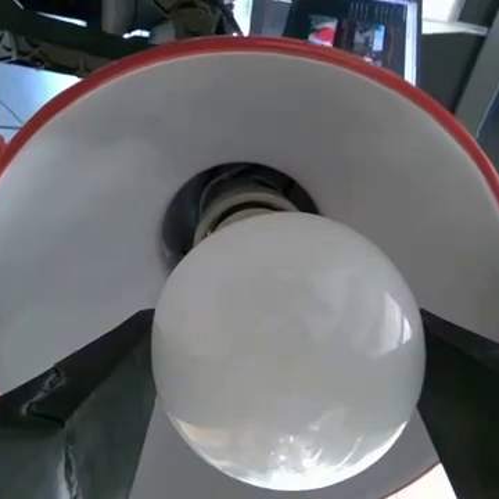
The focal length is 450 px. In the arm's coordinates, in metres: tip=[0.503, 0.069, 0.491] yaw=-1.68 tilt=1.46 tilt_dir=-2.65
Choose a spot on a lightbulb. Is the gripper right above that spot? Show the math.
Lightbulb: pixel (290, 331)
Where the gripper would land: left of the image
Offset right in the image ≈ -0.004 m
Offset up in the image ≈ 0.026 m
Image right, in the arm's axes = (cos(yaw), sin(yaw)) = (cos(-1.68), sin(-1.68)) = (-0.109, -0.994)
Image up, in the arm's axes = (-sin(yaw), cos(yaw)) = (0.994, -0.109)
Move = offset right * image right + offset up * image up = -0.004 * (-0.109, -0.994) + 0.026 * (0.994, -0.109) = (0.026, 0.001) m
Target = tip + move = (0.503, 0.069) + (0.026, 0.001) = (0.529, 0.070) m
Distance to move = sqrt(0.026^2 + 0.001^2) = 0.026 m
Lined up (within 0.02 m)? 0.026 >= 0.02, so no
